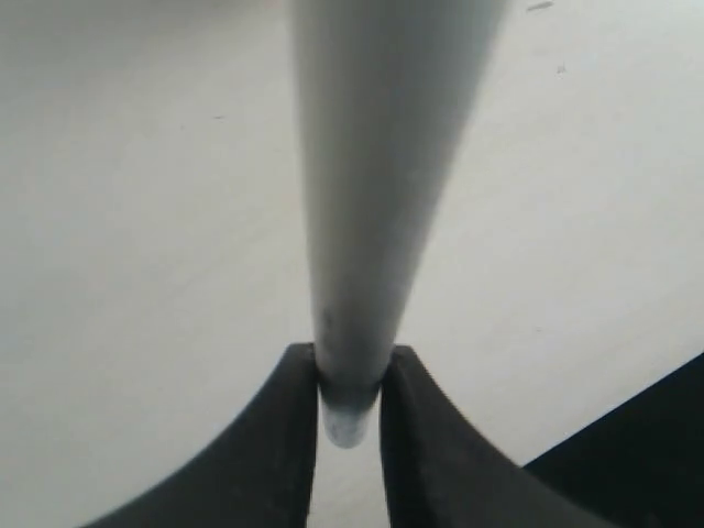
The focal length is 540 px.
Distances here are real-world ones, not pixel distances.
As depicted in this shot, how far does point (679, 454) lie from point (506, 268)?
15.8 centimetres

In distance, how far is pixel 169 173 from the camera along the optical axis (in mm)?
253

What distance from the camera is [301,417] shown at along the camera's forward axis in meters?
0.087

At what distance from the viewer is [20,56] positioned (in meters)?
0.238

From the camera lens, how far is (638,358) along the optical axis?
0.990ft

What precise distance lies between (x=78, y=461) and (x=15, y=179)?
5.48 inches

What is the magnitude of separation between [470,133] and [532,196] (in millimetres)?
47

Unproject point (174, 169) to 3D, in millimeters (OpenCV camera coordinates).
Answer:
(-82, -32, 253)

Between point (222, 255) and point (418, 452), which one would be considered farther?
point (222, 255)

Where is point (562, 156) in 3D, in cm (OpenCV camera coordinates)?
(10.8, -4.2, 27.7)

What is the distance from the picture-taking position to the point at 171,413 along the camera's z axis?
10.70 inches

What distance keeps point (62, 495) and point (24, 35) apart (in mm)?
218

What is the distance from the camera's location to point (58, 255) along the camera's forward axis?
253mm

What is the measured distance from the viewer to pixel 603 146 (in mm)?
279

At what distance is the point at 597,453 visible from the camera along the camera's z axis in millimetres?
309

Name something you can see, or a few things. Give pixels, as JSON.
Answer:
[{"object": "drumstick", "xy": [374, 165]}]

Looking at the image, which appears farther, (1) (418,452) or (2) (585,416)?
(2) (585,416)

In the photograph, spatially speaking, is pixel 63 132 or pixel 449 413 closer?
pixel 449 413
